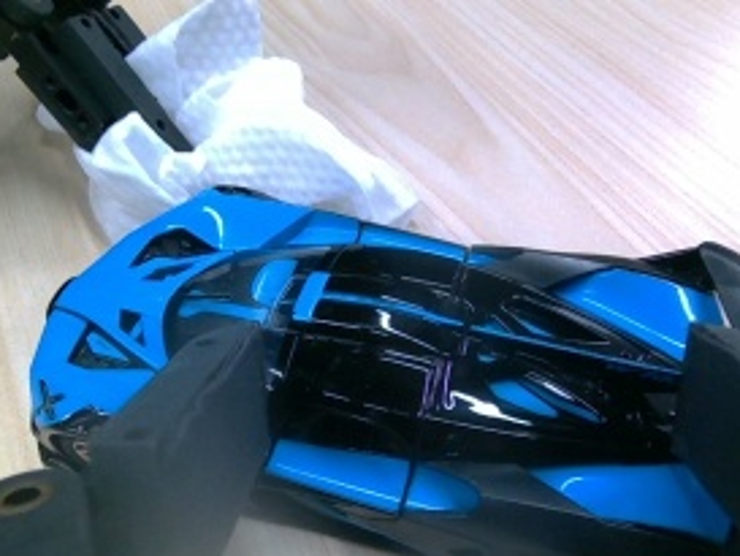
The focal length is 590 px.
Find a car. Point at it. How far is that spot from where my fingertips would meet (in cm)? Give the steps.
Where the fingertips would meet: pixel (465, 359), depth ≈ 11.2 cm
Car: pixel (473, 362), depth ≈ 10.2 cm
Ahead = object depth − fingertip depth = 10.2 − 11.2 = -1.0 cm
Right of the fingertips ≈ 0.1 cm
Down from the fingertips ≈ 0.0 cm
Distance = √(ahead² + right² + down²) = √((-1.0)² + 0.1² + 0.0²) = 1.0 cm
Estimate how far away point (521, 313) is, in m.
0.111
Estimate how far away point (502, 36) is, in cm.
23.5
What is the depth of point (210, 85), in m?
0.148
